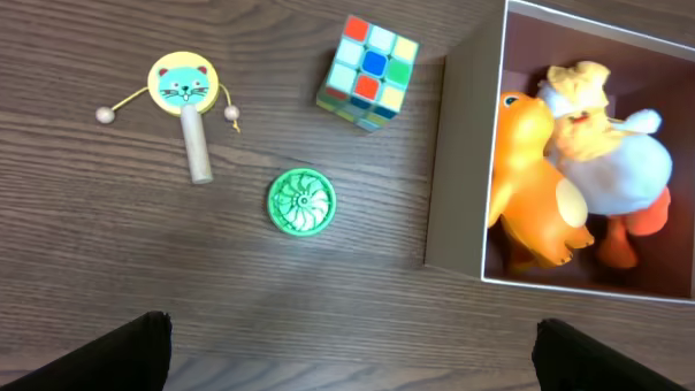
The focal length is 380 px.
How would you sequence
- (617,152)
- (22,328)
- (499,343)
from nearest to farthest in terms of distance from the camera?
(22,328), (617,152), (499,343)

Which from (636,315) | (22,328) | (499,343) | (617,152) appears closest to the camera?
(22,328)

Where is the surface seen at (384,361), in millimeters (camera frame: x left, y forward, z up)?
(-31, 308, -138)

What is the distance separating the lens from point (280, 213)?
27.8cm

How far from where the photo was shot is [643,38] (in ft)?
0.89

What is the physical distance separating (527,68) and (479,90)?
0.10 m

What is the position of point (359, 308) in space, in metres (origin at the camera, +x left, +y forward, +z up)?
(-0.010, 0.307, -0.093)

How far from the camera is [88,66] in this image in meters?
0.28

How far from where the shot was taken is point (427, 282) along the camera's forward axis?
320mm

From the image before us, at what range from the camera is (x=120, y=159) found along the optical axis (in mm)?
280

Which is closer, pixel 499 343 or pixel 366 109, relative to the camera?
pixel 366 109

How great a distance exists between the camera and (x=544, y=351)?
8.9 cm

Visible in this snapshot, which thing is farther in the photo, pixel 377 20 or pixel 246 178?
pixel 377 20

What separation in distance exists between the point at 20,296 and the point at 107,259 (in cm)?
5.9

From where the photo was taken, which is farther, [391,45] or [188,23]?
[188,23]

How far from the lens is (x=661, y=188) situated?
296 mm

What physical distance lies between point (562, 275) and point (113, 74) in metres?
0.42

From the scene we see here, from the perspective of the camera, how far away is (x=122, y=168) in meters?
0.28

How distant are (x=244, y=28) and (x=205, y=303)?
0.22 metres

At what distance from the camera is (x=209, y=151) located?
293 millimetres

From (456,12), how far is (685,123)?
0.22 m

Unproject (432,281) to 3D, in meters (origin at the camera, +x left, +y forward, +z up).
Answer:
(-0.073, 0.321, -0.074)

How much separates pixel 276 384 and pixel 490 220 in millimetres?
209
